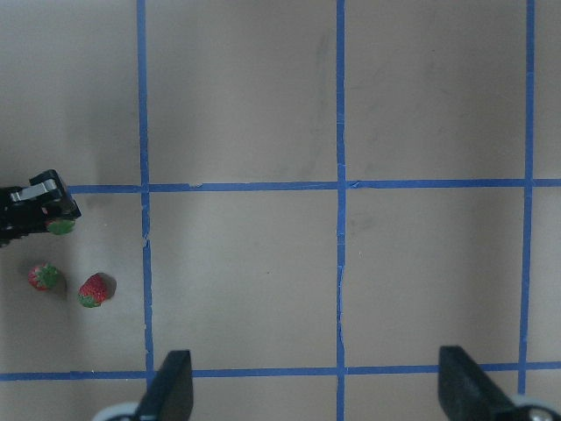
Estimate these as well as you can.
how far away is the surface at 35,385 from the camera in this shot about 51.8 cm
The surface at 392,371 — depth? about 52.6 cm
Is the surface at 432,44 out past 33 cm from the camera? yes
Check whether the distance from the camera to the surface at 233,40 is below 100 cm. yes
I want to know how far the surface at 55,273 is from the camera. about 49.8 cm
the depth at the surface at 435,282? about 51.9 cm
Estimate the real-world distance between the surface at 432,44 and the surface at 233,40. about 24.3 cm
